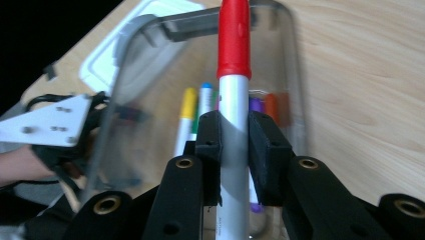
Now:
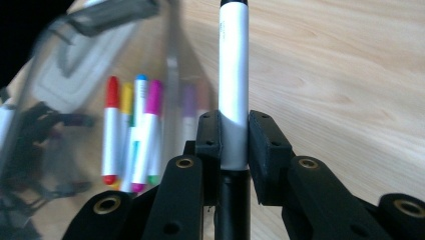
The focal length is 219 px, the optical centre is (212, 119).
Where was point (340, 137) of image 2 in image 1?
[409, 183]
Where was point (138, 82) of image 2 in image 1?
[204, 90]
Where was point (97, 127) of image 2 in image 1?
[148, 124]
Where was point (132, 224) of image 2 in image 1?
on the gripper
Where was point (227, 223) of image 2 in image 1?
moved
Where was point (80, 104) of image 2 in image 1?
[133, 97]
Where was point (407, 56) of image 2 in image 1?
out of view
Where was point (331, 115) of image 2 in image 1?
[400, 159]
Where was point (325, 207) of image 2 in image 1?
on the gripper
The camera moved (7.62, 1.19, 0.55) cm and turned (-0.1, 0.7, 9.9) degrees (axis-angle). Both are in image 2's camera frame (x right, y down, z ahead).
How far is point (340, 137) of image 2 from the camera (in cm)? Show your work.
In image 1: (409, 183)
Lens distortion: small
With the camera's turn undone = (409, 183) rotated by (0.1, -0.7, -9.9) degrees = (412, 148)
Parallax in x = 412 − 340 = 72 px
Pixels from centre = 412 − 212 = 200 px
Depth = (focal length × move right − pixels from centre × move ahead) / parallax = (219 × 7.62 − 200 × 0.55) / 72 = (1668.78 − 110) / 72 = 1558.78 / 72 = 21.6 cm
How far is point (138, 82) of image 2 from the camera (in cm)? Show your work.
In image 1: (204, 90)
Lens distortion: small
With the camera's turn undone = (204, 90) rotated by (0.1, -0.7, -9.9) degrees = (196, 92)
Parallax in x = 196 − 138 = 58 px
Pixels from centre = 196 − 212 = -16 px
Depth = (focal length × move right − pixels from centre × move ahead) / parallax = (219 × 7.62 − (-16) × 0.55) / 58 = (1668.78 − (-8.8)) / 58 = 1677.58 / 58 = 28.9 cm
